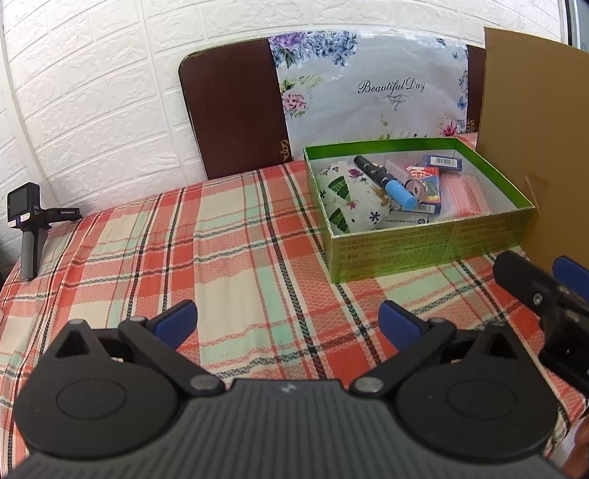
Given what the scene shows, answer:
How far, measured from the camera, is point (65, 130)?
1.239ft

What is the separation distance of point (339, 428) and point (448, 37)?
74.1 cm

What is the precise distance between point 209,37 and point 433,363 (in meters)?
0.527

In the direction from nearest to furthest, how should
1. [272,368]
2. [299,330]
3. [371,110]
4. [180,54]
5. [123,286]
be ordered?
[272,368]
[299,330]
[123,286]
[180,54]
[371,110]

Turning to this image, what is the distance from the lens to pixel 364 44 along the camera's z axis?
421 mm

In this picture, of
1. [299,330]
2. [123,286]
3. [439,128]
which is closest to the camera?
[299,330]

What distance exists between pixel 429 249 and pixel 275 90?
37.1cm

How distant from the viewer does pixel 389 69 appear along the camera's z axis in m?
0.459

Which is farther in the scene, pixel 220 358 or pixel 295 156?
pixel 295 156

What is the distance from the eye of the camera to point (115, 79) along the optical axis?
0.362 m

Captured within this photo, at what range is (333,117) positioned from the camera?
501 millimetres

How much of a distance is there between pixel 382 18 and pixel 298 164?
366 millimetres

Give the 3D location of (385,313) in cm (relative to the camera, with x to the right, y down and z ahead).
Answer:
(4.4, 3.6, 12.7)

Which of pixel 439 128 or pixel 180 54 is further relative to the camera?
pixel 439 128

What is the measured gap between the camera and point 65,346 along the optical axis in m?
0.062

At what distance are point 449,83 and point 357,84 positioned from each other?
25.1 centimetres

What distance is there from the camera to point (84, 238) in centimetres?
40.9

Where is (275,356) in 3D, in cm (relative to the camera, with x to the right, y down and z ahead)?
(-1.6, 10.4, 23.1)

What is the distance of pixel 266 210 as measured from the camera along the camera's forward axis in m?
0.404

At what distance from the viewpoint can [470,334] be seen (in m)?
0.080

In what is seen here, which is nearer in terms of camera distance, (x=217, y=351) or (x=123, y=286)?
(x=217, y=351)

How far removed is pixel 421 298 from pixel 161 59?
1.762ft

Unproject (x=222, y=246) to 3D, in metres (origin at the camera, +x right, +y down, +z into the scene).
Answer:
(-0.094, 0.009, 0.353)
